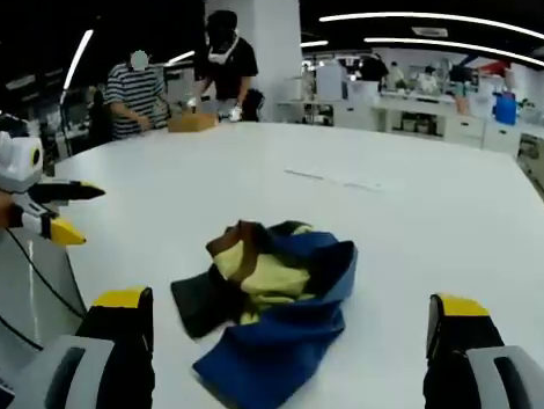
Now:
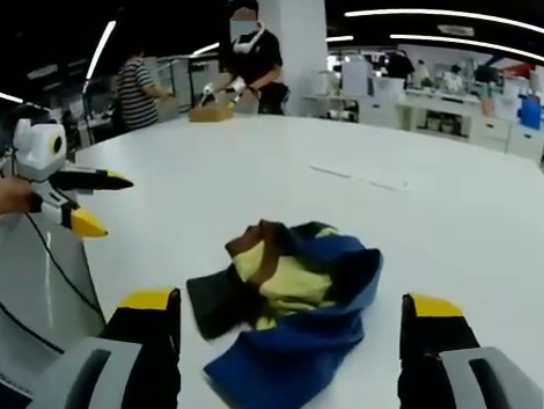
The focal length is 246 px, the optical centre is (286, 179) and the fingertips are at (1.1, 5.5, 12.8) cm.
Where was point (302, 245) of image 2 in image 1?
[279, 242]
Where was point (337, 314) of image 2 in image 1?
[316, 305]
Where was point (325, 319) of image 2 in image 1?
[305, 310]
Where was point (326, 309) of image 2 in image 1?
[306, 302]
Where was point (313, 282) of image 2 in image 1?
[291, 276]
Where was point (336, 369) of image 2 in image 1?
[320, 359]
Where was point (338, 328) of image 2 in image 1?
[319, 319]
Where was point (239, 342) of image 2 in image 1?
[224, 338]
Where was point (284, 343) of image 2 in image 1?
[267, 336]
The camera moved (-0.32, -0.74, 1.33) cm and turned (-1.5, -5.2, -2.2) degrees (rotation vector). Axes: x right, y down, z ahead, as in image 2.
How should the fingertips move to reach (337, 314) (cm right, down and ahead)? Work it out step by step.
Match in image 1: (316, 305)
Lens distortion: too large to triangulate
Estimated depth ≈ 19.0 cm
Right of the camera ≈ 4.5 cm
Down from the camera ≈ 11.9 cm
From the fingertips = (right, down, depth) − fingertips = (4.5, 11.9, 19.0) − (1.1, 5.5, 12.8) = (3.4, 6.4, 6.2) cm
Between the fingers? no
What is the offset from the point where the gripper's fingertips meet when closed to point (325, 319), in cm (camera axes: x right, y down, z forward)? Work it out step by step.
Match in image 1: (305, 310)
Lens distortion: too large to triangulate
Estimated depth ≈ 18.7 cm
Right of the camera ≈ 3.4 cm
Down from the camera ≈ 12.1 cm
From the fingertips = (right, down, depth) − fingertips = (3.4, 12.1, 18.7) − (1.1, 5.5, 12.8) = (2.3, 6.6, 5.9) cm
Between the fingers? no
